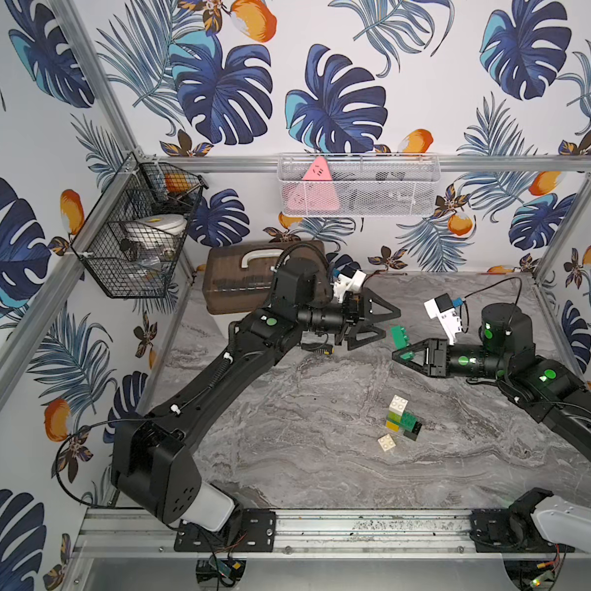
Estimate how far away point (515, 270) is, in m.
1.26
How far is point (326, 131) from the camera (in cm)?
90.2
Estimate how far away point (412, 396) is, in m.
0.96
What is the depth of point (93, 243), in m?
0.74
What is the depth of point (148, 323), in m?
1.05
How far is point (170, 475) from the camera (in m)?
0.41
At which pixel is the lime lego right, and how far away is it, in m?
(408, 420), 0.854 m
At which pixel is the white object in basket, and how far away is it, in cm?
(162, 229), 81.3 cm
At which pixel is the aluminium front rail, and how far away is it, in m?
(301, 534), 0.771 m
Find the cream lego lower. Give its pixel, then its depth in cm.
(386, 443), 86.0 cm
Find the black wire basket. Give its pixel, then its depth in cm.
(134, 239), 82.1 cm
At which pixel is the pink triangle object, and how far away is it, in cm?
(316, 188), 93.4 cm
